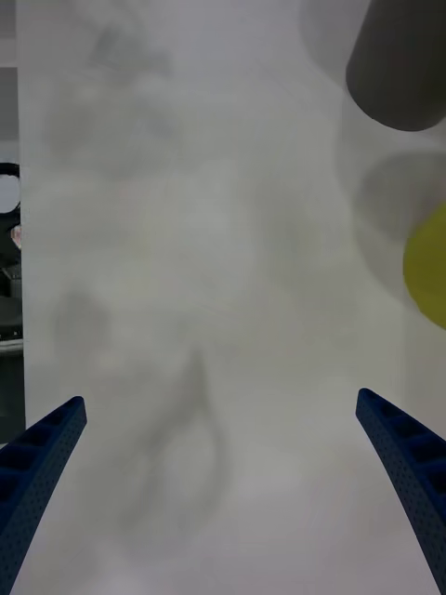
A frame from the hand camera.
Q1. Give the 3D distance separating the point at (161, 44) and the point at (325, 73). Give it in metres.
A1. 0.22

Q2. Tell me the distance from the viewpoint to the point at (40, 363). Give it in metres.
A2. 0.35

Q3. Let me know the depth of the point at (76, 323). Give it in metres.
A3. 0.37

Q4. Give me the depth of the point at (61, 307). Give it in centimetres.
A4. 37

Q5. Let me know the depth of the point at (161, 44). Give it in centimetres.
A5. 47

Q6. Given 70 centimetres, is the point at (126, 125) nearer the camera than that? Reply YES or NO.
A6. YES

